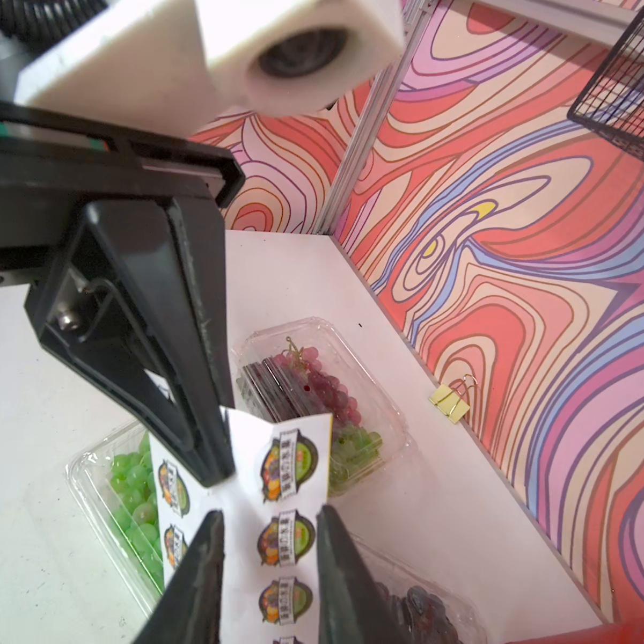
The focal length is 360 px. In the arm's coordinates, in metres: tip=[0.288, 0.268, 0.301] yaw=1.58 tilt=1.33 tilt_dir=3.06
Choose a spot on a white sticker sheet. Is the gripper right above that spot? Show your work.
White sticker sheet: pixel (271, 499)
Spot straight below the gripper: (251, 556)
Error right in the image ≈ 0.001 m
Error up in the image ≈ 0.009 m
Image right, in the arm's axes = (cos(yaw), sin(yaw)) = (cos(1.58), sin(1.58)) = (-0.009, 1.000)
Image up, in the arm's axes = (-sin(yaw), cos(yaw)) = (-1.000, -0.009)
Move = error right · image right + error up · image up = 0.001 · (-0.009, 1.000) + 0.009 · (-1.000, -0.009) = (-0.009, 0.001) m
Goal = tip + move = (0.288, 0.268) + (-0.009, 0.001) = (0.279, 0.269) m
Length of the move = √((-0.009)² + 0.001²) = 0.009 m
Lined up (within 0.02 m)? 0.009 < 0.02, so yes
